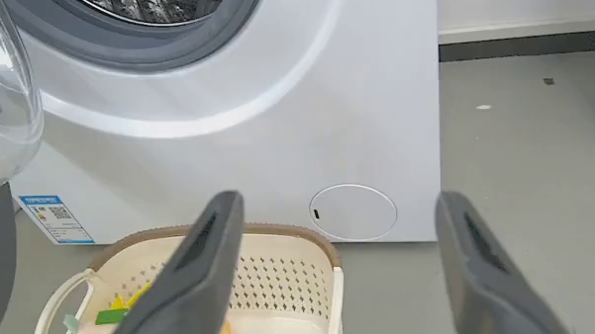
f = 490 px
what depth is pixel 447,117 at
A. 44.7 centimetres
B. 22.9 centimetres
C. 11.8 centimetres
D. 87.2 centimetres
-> D
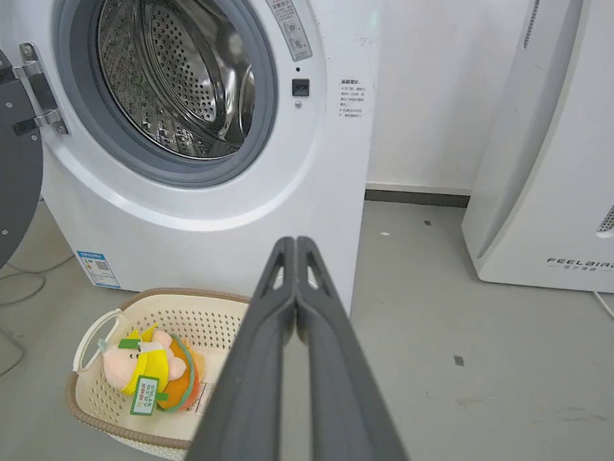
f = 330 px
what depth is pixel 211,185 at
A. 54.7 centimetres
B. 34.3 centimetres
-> A
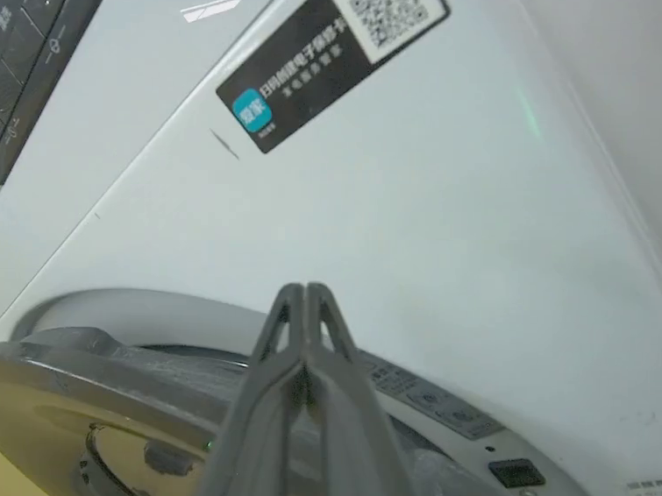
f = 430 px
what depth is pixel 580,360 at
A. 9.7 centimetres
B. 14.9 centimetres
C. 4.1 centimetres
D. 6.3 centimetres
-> B
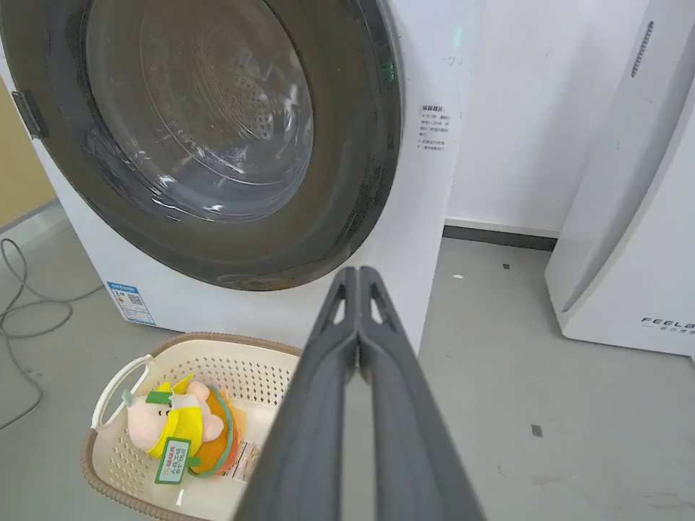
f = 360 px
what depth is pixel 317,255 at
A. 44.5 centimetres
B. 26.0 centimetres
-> A
